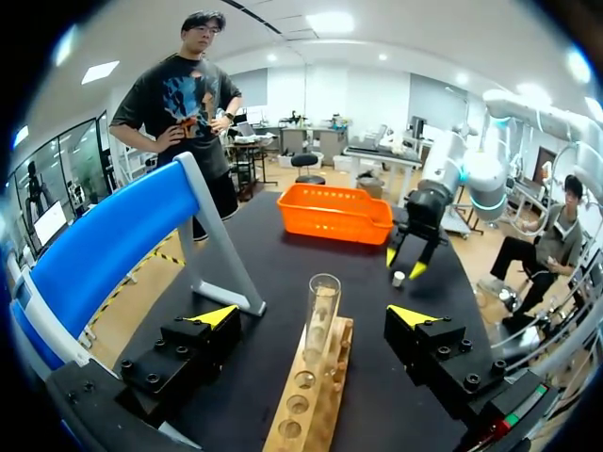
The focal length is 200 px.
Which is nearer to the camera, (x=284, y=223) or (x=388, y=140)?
(x=284, y=223)

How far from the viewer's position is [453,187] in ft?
1.132

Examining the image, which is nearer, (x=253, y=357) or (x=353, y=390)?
(x=353, y=390)

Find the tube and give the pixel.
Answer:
(321, 315)

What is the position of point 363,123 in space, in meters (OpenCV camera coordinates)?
(1.315, -2.827, 4.370)

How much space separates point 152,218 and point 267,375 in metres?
0.255

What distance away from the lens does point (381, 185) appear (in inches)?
89.07

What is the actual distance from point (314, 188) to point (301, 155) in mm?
1562

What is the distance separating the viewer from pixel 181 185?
7.44 inches

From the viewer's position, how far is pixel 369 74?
356.5 centimetres

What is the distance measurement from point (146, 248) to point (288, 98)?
18.410 ft

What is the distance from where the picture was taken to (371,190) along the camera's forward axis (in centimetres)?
228.4

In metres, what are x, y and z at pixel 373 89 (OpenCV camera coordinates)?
(1.536, -3.589, 3.787)

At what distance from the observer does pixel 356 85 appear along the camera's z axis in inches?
150.05

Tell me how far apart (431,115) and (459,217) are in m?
3.579

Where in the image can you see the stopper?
(399, 279)

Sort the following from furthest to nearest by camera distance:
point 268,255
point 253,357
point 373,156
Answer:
1. point 373,156
2. point 268,255
3. point 253,357

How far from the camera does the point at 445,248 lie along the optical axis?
49.2cm

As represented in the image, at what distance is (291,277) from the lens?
15.98 inches
